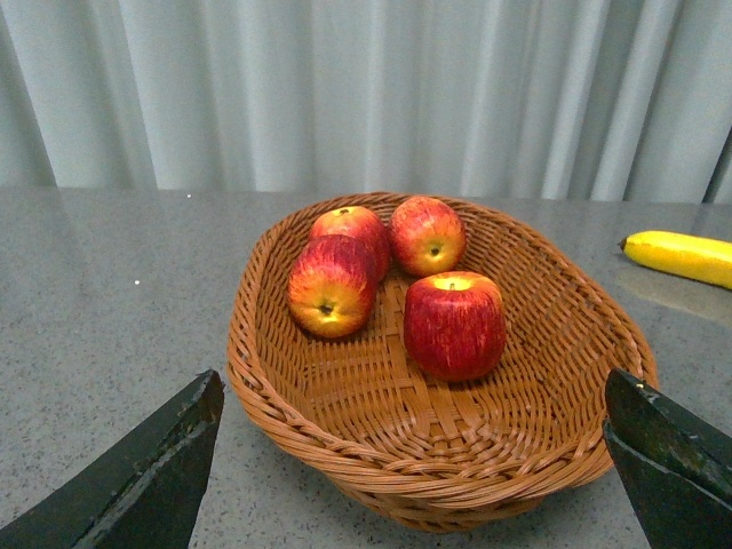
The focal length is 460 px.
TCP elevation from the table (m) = 0.151
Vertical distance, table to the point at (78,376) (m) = 0.000
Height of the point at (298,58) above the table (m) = 0.177
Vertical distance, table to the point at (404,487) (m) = 0.067
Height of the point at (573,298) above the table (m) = 0.057
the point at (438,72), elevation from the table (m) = 0.163
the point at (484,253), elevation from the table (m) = 0.037
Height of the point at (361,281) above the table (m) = 0.064
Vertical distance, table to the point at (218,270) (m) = 0.000
